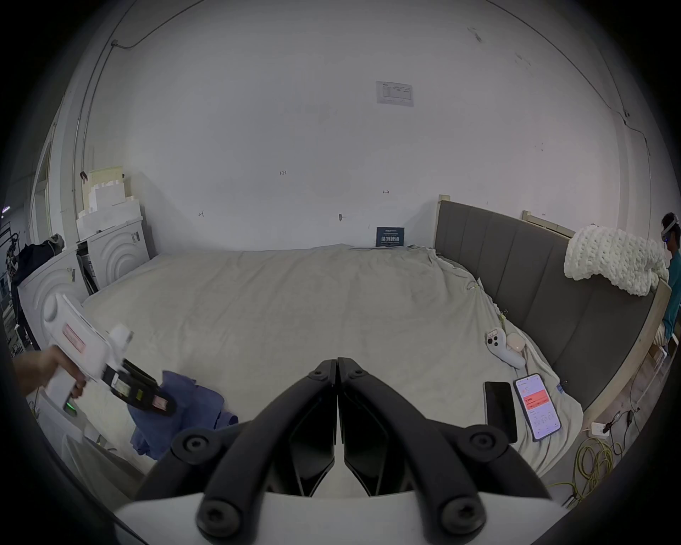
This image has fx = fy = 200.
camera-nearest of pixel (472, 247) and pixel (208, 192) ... pixel (472, 247)
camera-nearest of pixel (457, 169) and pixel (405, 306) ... pixel (405, 306)
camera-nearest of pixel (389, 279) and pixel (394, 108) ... pixel (389, 279)
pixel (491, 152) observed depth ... 95.9 cm
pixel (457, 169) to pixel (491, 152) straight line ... 34.1 cm
